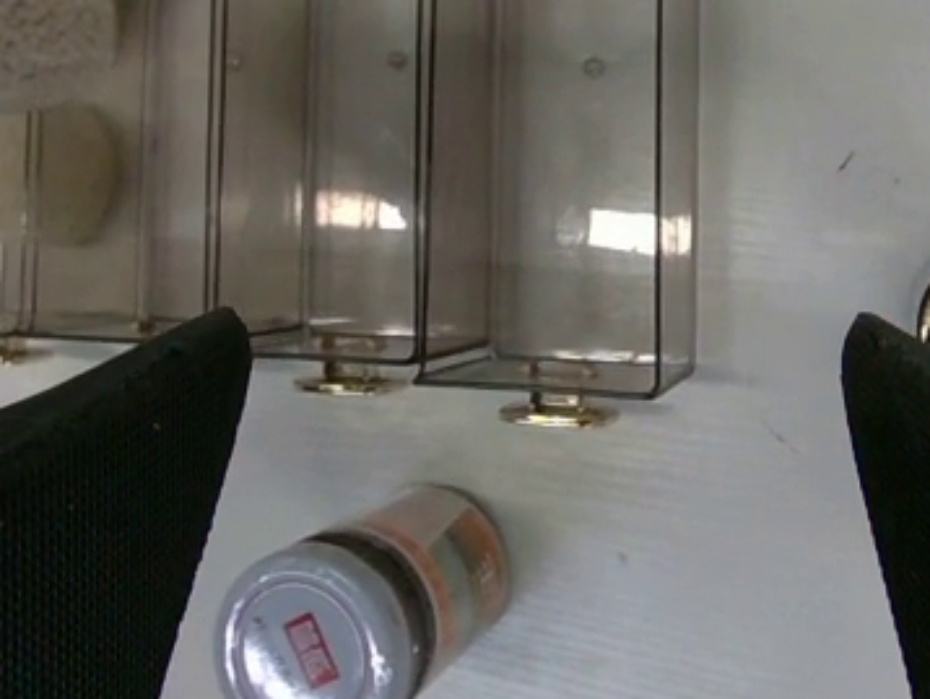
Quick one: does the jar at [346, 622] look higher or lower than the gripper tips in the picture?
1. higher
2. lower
2
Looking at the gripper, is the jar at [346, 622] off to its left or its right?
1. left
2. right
1
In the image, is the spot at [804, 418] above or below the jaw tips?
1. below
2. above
1
